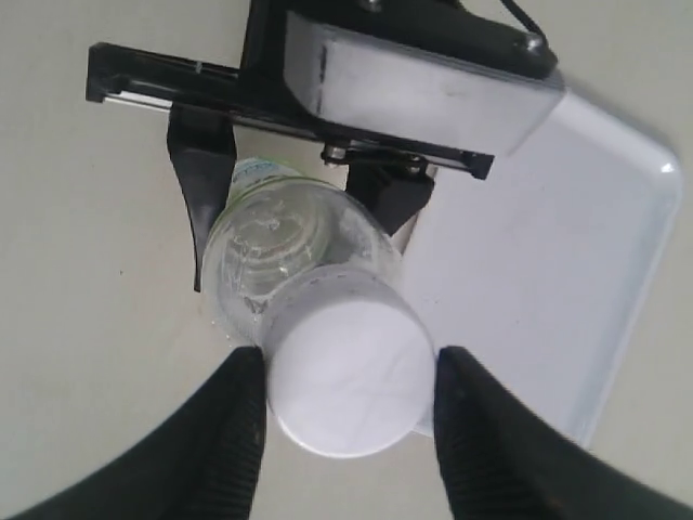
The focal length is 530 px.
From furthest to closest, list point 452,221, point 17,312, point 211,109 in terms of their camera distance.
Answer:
point 452,221, point 17,312, point 211,109

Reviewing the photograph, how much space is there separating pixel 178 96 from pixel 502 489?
0.174 m

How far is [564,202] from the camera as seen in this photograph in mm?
403

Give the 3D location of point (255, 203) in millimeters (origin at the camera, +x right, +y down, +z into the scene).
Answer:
(-32, -13, 190)

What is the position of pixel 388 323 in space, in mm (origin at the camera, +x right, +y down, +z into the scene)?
(10, 19, 117)

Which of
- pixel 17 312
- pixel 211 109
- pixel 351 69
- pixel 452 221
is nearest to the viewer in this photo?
pixel 351 69

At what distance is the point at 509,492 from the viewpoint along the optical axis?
0.076 m

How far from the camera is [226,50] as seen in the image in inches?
12.71

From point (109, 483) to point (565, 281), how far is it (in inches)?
15.50

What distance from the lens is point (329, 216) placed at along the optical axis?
0.596 ft

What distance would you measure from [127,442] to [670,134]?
460mm

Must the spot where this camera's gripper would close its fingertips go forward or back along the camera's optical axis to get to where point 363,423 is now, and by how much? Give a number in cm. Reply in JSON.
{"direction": "back", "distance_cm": 3.0}

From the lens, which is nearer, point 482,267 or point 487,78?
point 487,78

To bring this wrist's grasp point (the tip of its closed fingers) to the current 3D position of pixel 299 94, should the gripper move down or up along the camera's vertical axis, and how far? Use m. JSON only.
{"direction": "up", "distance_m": 0.071}

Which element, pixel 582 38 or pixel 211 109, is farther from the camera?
pixel 582 38

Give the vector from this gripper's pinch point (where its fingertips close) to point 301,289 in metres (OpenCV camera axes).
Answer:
(-0.012, -0.022, 0.006)

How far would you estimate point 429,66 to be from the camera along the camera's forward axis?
0.423 feet

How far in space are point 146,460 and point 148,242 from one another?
0.855 ft

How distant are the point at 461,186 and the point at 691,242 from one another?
0.746 feet

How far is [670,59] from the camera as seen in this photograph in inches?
17.17

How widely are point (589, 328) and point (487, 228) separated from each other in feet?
0.409

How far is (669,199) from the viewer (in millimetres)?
440

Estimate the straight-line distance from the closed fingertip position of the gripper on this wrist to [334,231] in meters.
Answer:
0.068

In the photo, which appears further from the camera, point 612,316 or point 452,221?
point 612,316

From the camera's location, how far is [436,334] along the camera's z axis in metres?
0.379

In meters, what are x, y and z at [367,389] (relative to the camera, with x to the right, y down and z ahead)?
(0.004, 0.027, 0.095)

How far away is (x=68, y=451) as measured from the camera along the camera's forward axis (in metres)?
0.314
